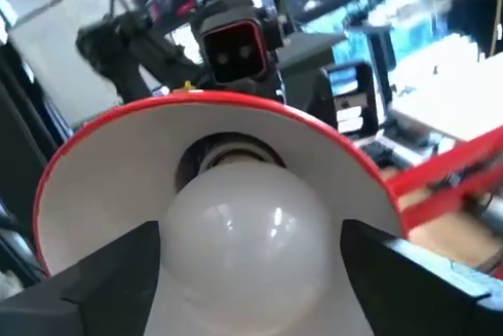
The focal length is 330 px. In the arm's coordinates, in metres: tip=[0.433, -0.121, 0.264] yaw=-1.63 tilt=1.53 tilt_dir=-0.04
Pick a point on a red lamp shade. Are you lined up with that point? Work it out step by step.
Red lamp shade: pixel (93, 166)
Spot straight below the gripper: (253, 232)
Offset right in the picture: about -0.046 m
Offset up in the picture: about 0.017 m
Picture right, in the arm's axes = (cos(yaw), sin(yaw)) = (cos(-1.63), sin(-1.63)) = (-0.059, -0.998)
Picture up, in the arm's axes = (-sin(yaw), cos(yaw)) = (0.998, -0.059)
Move = offset right * picture right + offset up * picture up = -0.046 * (-0.059, -0.998) + 0.017 * (0.998, -0.059) = (0.020, 0.045) m
Target = tip + move = (0.433, -0.121) + (0.020, 0.045) = (0.453, -0.076) m
Length of the move = sqrt(0.020^2 + 0.045^2) = 0.049 m
Lined up (within 0.02 m)? 0.049 >= 0.02, so no
